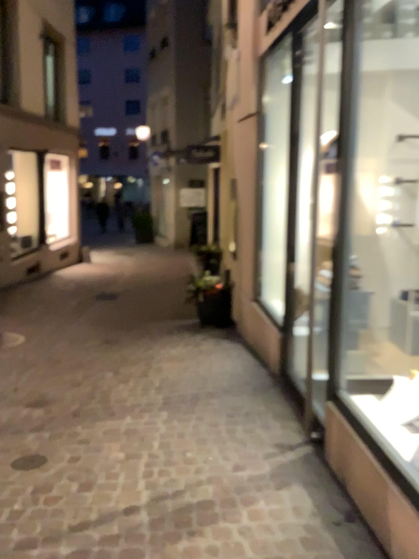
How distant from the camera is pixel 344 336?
304 centimetres

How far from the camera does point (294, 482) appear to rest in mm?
2736

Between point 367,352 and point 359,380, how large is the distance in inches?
29.3

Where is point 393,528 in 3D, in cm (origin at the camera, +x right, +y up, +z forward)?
(69, -93, 213)

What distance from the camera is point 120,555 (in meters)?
2.20

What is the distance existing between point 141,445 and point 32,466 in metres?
0.58

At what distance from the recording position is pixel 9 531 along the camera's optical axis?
236 cm

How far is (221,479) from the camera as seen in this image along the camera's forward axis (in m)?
2.77

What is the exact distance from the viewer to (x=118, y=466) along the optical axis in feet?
9.54

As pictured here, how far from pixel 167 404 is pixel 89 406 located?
0.52 metres

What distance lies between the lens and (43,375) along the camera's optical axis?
14.6 ft

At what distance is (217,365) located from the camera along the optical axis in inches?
181

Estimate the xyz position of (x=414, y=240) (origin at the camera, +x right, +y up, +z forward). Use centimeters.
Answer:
(177, 34, 479)

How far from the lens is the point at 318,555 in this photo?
85.9 inches

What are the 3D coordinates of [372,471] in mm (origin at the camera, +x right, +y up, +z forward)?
(678, -797, 2349)

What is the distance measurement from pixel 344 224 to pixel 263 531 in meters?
1.46
